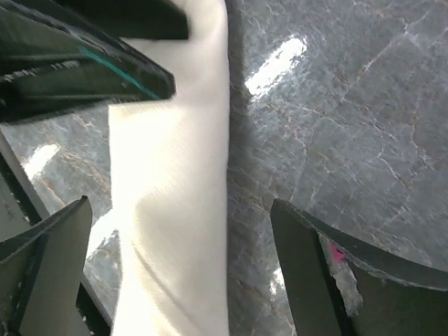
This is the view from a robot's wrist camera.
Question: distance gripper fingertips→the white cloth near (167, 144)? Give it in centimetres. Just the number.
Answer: 4.5

